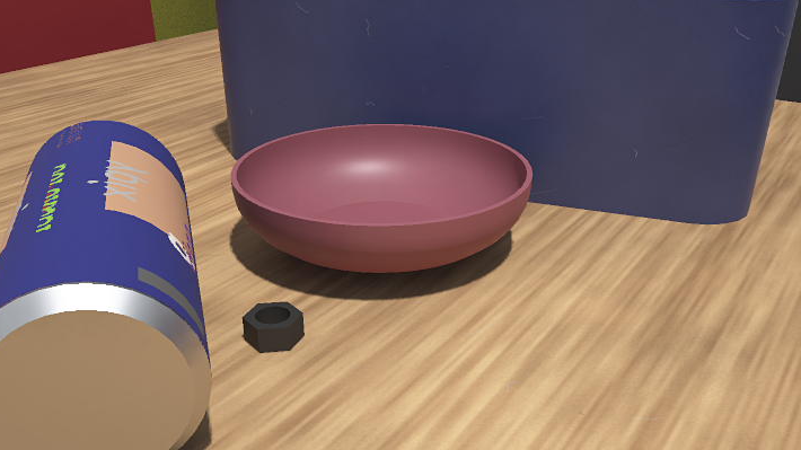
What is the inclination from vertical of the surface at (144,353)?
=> approx. 0 deg
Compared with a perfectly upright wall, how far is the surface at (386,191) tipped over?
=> approx. 63 deg
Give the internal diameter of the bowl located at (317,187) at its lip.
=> approx. 0.107 m
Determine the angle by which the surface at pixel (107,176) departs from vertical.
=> approx. 76 deg
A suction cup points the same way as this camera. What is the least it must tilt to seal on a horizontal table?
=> approx. 67 deg
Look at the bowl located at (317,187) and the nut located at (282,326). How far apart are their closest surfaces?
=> approx. 0.018 m
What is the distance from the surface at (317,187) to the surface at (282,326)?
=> approx. 0.110 m
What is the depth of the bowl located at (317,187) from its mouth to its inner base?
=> approx. 0.027 m
